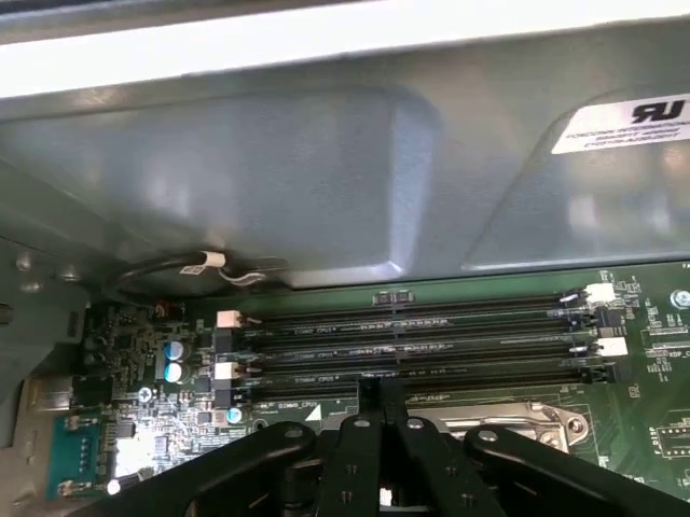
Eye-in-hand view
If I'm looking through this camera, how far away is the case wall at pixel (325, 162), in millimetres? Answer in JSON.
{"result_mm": 92}

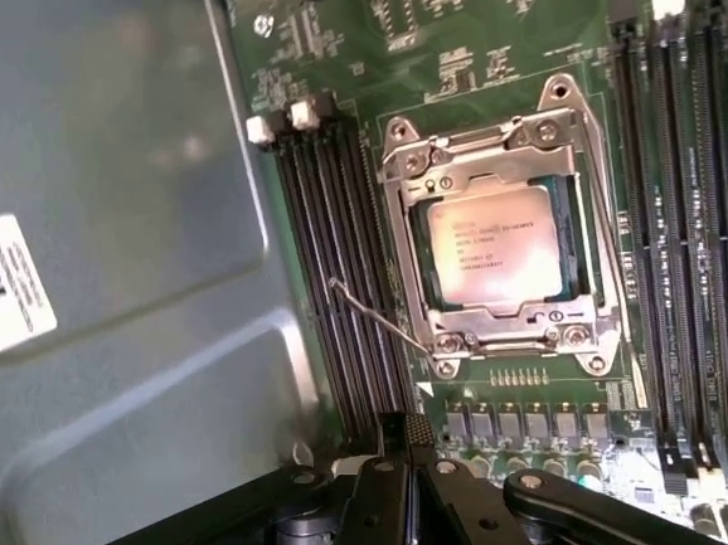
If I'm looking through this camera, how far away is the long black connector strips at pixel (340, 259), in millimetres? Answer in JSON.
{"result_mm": 204}

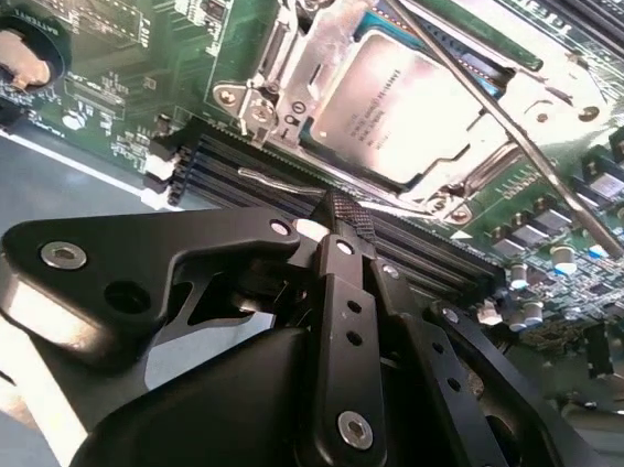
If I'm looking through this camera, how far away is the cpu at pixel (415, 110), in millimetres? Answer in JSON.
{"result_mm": 124}

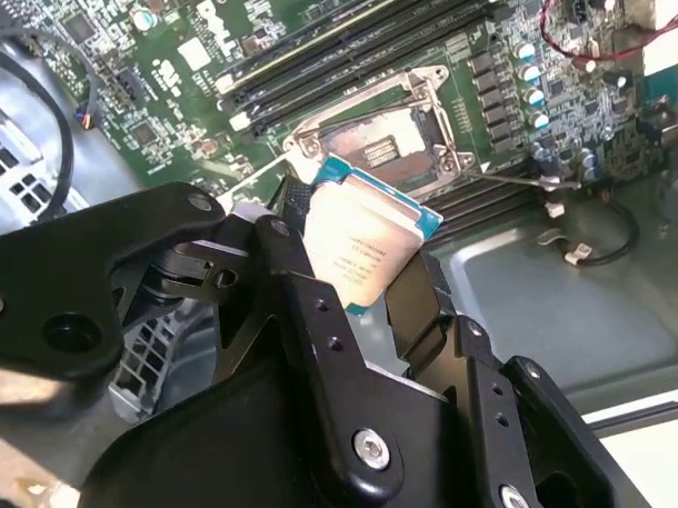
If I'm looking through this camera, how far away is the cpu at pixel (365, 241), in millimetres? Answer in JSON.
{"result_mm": 147}

